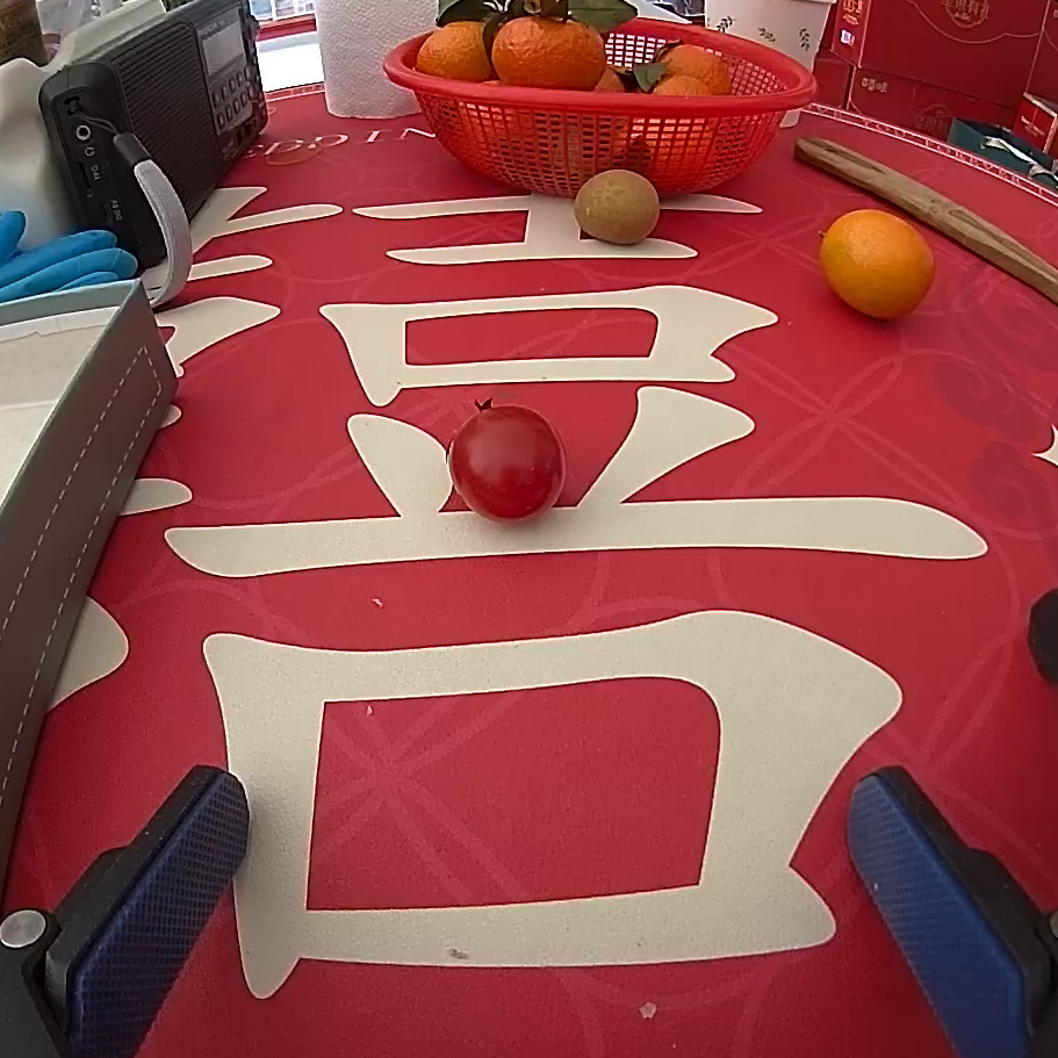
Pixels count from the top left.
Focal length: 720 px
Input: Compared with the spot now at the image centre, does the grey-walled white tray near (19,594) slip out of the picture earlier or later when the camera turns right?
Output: earlier
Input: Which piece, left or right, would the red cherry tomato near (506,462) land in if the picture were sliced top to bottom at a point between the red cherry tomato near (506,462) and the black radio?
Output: right
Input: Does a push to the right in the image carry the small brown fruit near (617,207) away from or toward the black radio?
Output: away from
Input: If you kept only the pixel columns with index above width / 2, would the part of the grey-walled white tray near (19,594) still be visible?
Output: no
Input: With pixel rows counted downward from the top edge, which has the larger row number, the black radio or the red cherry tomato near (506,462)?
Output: the red cherry tomato
